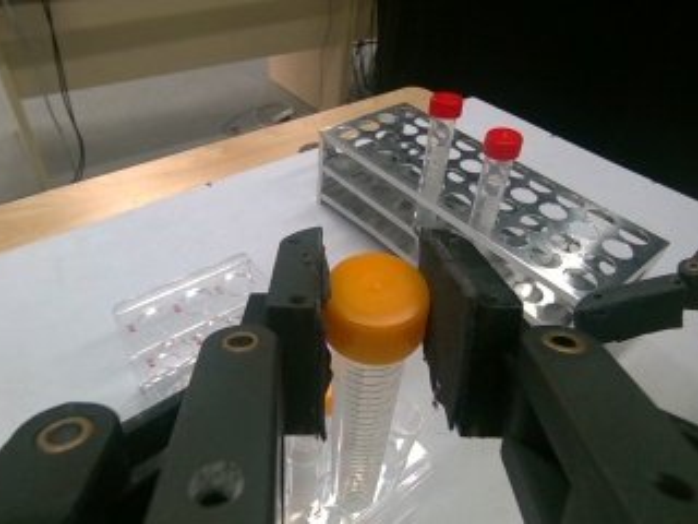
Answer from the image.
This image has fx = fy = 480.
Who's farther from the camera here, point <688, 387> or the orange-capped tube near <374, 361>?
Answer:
Point <688, 387> is the farther one.
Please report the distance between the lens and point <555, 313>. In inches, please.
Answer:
The camera is 11.6 inches from point <555, 313>.
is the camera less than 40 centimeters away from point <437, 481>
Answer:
Yes
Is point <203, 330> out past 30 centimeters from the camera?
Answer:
No
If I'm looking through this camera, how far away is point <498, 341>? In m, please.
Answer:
Its depth is about 0.079 meters.
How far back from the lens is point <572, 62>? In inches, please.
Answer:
Its depth is about 42.4 inches.
